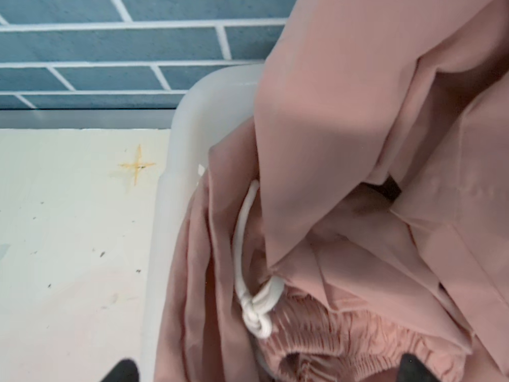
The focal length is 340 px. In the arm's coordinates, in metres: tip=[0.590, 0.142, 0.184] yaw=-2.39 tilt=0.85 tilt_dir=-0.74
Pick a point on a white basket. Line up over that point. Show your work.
White basket: at (214, 109)
Going straight down, the gripper lands at: (279, 343)
Gap right in the picture ≈ -0.029 m
Gap up in the picture ≈ 0.117 m
Picture right, in the arm's axes = (cos(yaw), sin(yaw)) = (cos(-2.39), sin(-2.39)) = (-0.731, -0.683)
Picture up, in the arm's axes = (-sin(yaw), cos(yaw)) = (0.683, -0.731)
Move = gap right × picture right + gap up × picture up = -0.029 × (-0.731, -0.683) + 0.117 × (0.683, -0.731) = (0.101, -0.066) m
New position = tip + move = (0.590, 0.142) + (0.101, -0.066) = (0.691, 0.076) m
Distance to move = √(0.101² + (-0.066)²) = 0.121 m
Lined up to begin with (within 0.02 m)? 0.121 ≥ 0.02, so no
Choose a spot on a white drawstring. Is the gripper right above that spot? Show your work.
White drawstring: at (261, 300)
Going straight down, the gripper lands at: (279, 343)
Gap right in the picture ≈ -0.003 m
Gap up in the picture ≈ 0.022 m
Picture right, in the arm's axes = (cos(yaw), sin(yaw)) = (cos(-2.39), sin(-2.39)) = (-0.731, -0.683)
Picture up, in the arm's axes = (-sin(yaw), cos(yaw)) = (0.683, -0.731)
Move = gap right × picture right + gap up × picture up = -0.003 × (-0.731, -0.683) + 0.022 × (0.683, -0.731) = (0.017, -0.014) m
New position = tip + move = (0.590, 0.142) + (0.017, -0.014) = (0.607, 0.128) m
Distance to move = √(0.017² + (-0.014)²) = 0.022 m
Lined up (within 0.02 m)? 0.022 ≥ 0.02, so no
